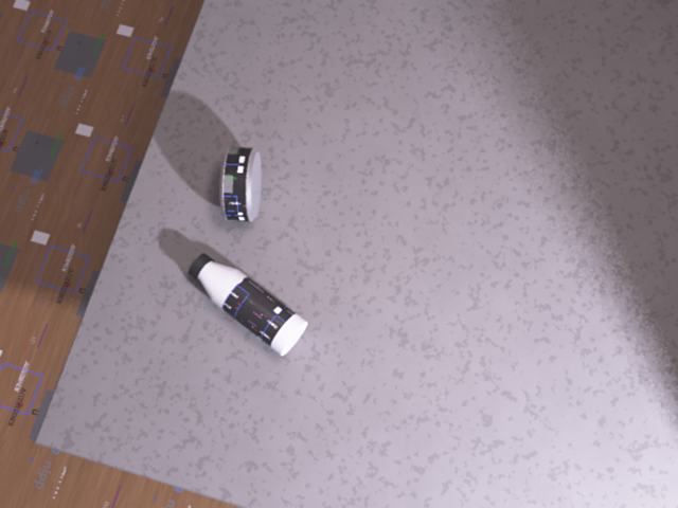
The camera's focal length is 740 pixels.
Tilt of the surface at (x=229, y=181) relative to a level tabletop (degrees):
16
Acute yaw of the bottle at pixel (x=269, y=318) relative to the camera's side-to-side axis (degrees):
37
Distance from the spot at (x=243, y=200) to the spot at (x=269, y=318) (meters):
0.133
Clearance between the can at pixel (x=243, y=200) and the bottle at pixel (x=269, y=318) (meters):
0.045
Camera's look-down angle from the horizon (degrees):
75
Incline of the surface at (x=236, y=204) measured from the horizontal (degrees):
53
